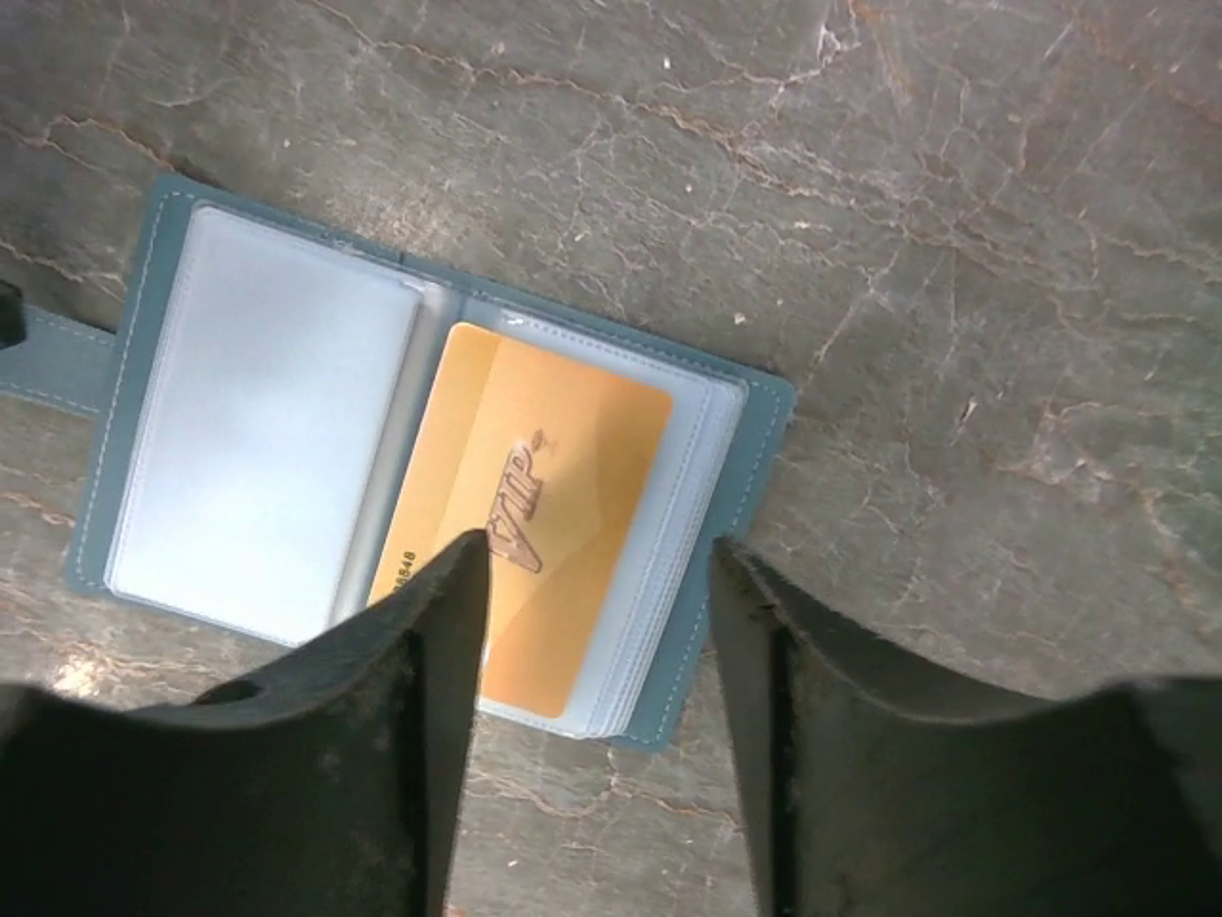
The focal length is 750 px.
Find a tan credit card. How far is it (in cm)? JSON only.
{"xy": [537, 444], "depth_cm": 17.5}
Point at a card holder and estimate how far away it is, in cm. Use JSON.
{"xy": [281, 342], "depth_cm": 17.4}
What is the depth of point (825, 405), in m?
0.19
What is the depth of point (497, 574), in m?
0.18
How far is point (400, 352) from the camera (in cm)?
17.5
